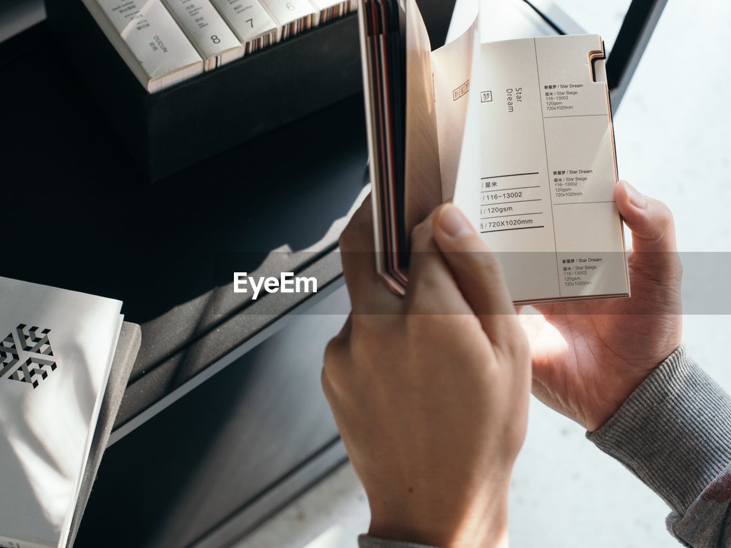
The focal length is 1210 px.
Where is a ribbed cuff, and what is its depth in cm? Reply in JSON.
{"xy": [676, 431], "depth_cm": 62.1}
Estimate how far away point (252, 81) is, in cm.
63.6
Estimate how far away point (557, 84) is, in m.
0.55
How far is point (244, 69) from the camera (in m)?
0.62
